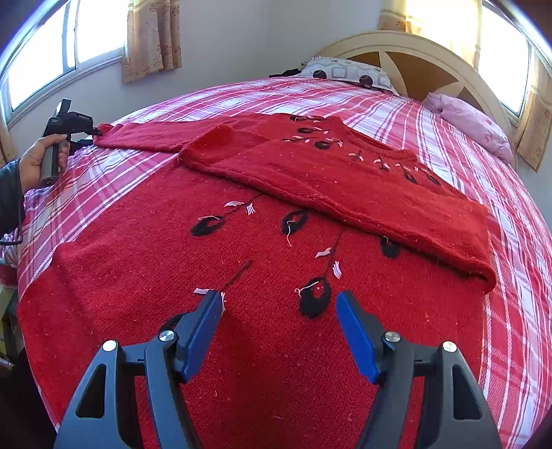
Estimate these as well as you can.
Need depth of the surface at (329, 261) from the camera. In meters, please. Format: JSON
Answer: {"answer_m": 0.147}
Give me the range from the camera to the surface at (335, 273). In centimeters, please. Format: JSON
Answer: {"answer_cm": 14.1}
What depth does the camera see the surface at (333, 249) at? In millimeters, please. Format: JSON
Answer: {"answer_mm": 155}
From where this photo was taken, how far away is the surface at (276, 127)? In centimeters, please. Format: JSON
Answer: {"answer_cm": 30.3}
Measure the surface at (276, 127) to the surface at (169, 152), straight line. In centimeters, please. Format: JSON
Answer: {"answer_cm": 16.9}
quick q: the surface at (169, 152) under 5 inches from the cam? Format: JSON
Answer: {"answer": false}
